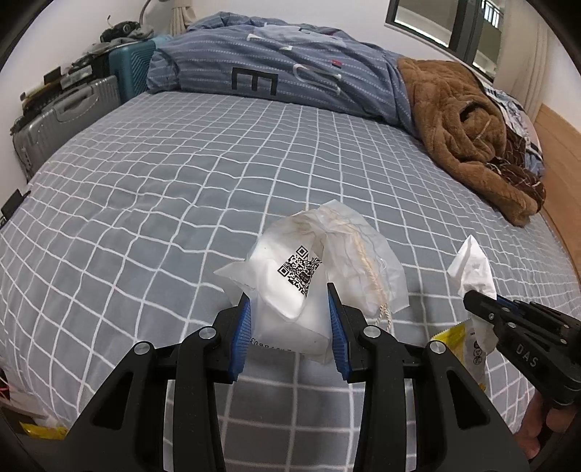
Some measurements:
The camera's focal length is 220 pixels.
### What's nearer the camera in this picture, pixel (285,263) or pixel (271,72)? Answer in a sentence.
From the camera's viewpoint, the closer of pixel (285,263) and pixel (271,72) is pixel (285,263).

### how about pixel (246,423), is it farther than 11 in from the camera
Write 1 for yes and 0 for no.
0

### Please determine whether pixel (313,162) is closer to the camera than pixel (302,252). Write 1 for yes and 0 for no.
0

### Along the viewing direction, how far away is pixel (458,165)? Answer in a sentence.
Pixel (458,165) lies at roughly 18.7 in from the camera.

